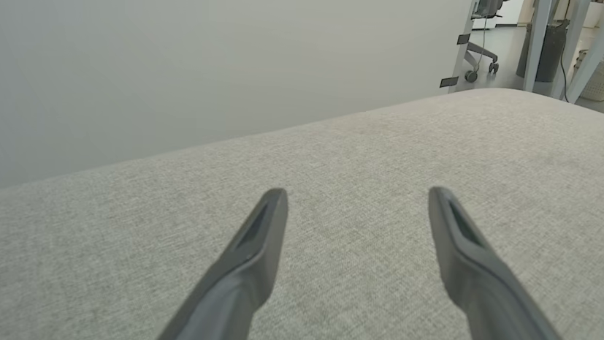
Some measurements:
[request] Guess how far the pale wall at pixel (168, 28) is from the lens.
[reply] 43.8 cm
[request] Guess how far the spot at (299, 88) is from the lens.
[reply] 57.2 cm
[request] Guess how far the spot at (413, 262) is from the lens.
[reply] 15.8 cm
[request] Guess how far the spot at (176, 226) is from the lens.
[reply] 18.2 cm
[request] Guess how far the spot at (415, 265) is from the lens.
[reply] 15.7 cm
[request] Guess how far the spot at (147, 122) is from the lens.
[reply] 47.3 cm
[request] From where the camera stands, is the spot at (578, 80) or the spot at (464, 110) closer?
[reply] the spot at (464, 110)
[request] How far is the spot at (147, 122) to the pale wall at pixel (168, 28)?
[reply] 11.8 cm
